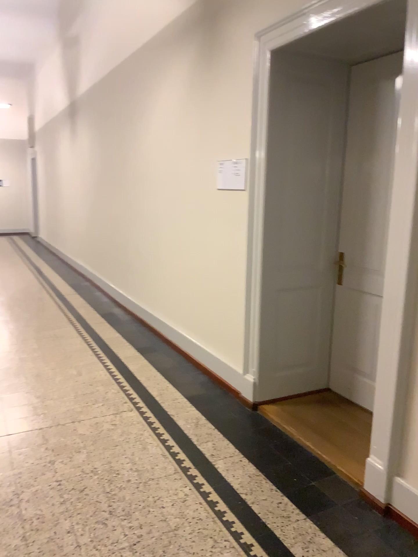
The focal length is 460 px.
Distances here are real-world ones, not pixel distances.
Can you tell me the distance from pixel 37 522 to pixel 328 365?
2.19 meters

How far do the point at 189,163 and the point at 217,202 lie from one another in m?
0.63

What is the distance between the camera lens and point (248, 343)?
10.5 ft

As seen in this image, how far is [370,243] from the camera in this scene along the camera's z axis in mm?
2973

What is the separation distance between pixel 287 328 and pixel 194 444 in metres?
1.05

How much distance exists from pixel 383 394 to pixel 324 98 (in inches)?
77.9

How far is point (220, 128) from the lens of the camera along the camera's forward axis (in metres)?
3.45

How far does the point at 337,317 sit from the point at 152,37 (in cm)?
345

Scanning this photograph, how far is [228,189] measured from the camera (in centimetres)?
337

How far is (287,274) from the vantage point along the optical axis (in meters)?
3.22

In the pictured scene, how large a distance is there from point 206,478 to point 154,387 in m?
1.21

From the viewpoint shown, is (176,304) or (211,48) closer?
(211,48)

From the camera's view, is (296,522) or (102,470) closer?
(296,522)

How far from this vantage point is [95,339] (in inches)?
183

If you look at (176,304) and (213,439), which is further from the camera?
(176,304)

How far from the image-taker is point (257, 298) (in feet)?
10.2

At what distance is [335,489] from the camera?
237cm

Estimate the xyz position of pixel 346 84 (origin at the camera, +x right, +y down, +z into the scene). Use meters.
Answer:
(0.93, -1.27, 3.12)

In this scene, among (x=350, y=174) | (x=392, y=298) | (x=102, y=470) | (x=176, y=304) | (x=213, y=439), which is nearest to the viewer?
(x=392, y=298)

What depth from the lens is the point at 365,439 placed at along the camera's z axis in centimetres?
280

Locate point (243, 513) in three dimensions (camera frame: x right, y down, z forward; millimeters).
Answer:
(169, 1143, 2195)

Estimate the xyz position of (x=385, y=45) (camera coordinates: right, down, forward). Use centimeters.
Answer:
(103, -132, 270)

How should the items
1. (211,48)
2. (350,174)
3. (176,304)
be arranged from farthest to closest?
1. (176,304)
2. (211,48)
3. (350,174)
